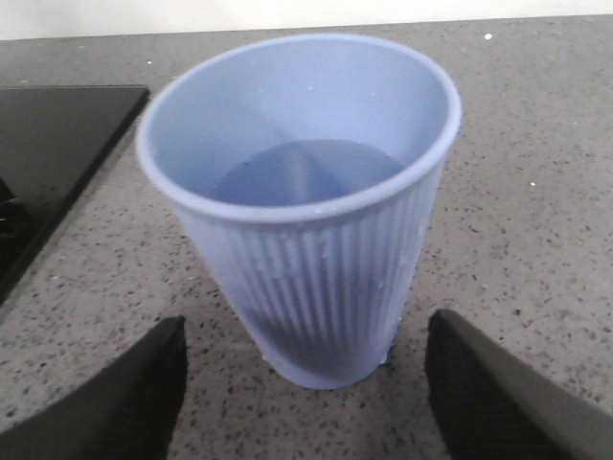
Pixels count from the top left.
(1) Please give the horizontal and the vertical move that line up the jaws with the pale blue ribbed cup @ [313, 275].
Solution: 0.000 m right and 0.019 m up.
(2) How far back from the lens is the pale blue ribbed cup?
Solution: 0.113 m.
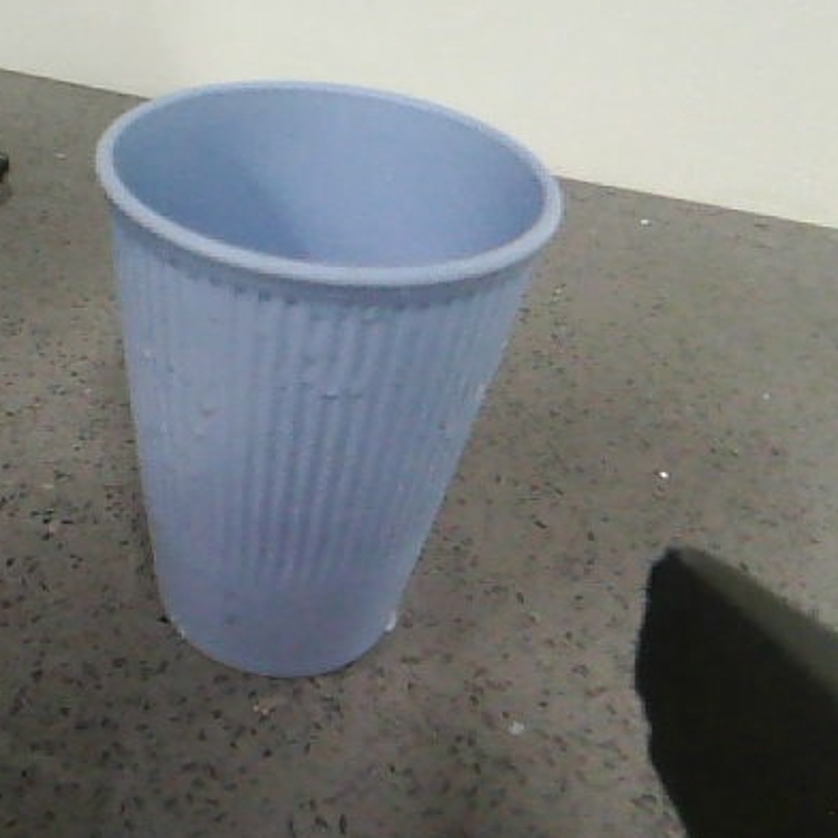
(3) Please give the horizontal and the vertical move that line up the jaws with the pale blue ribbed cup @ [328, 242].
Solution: 0.014 m right and 0.014 m up.
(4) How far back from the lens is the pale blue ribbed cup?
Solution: 0.223 m.
